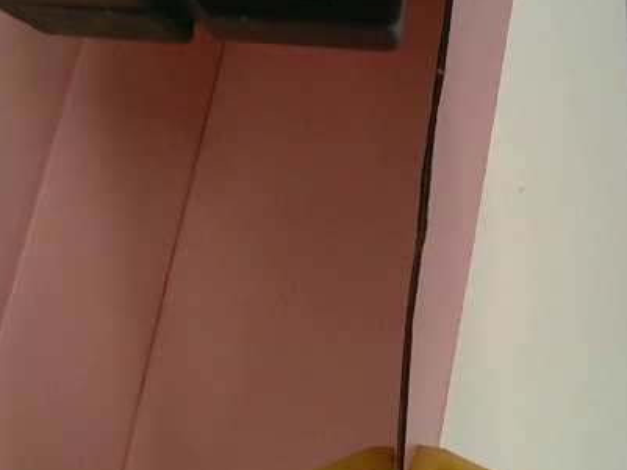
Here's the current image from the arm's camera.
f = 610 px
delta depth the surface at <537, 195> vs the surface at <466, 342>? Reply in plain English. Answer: The surface at <537, 195> sits 47 mm further back.
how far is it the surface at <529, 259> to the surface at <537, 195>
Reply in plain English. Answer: The distance is about 37 mm.
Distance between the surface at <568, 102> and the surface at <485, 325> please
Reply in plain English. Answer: Close to 158 mm.
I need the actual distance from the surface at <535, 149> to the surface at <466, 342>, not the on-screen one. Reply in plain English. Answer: roughly 121 mm
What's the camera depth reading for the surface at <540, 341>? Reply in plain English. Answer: The surface at <540, 341> sits about 327 mm away.
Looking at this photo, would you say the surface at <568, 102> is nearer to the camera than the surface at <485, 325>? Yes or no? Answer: No.
